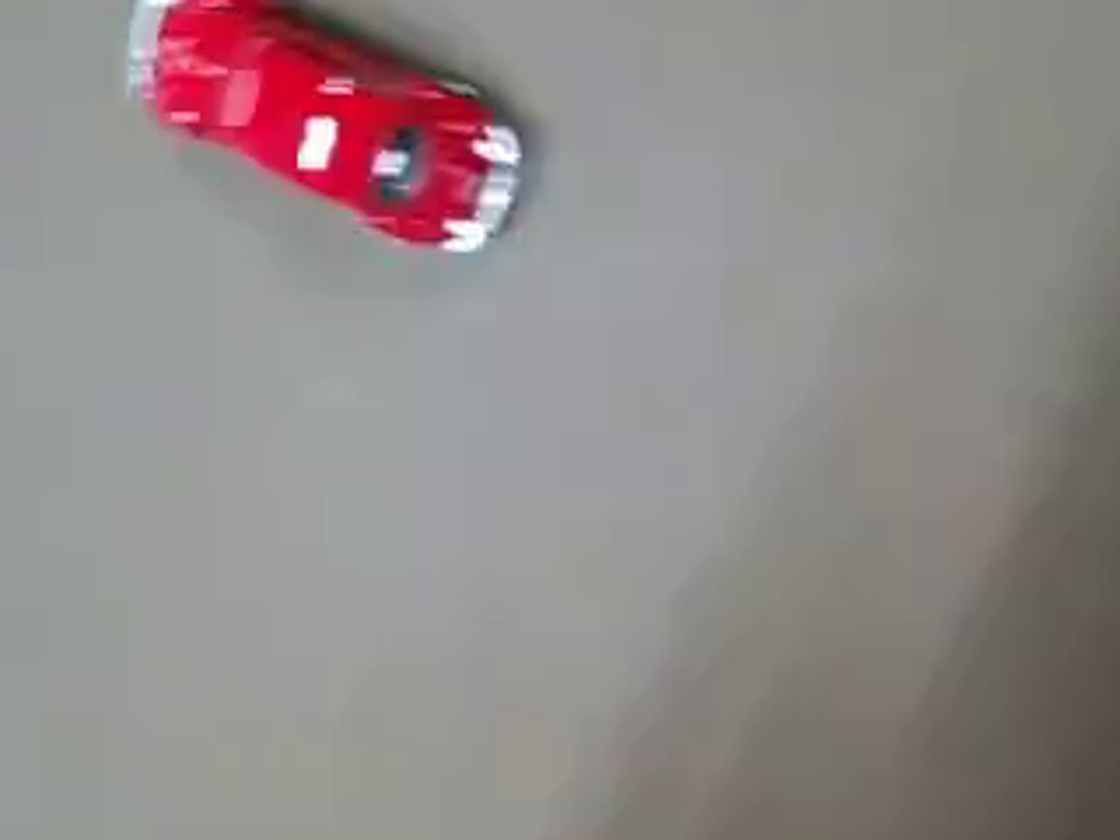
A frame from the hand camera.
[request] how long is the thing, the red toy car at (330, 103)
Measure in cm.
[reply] 12.9
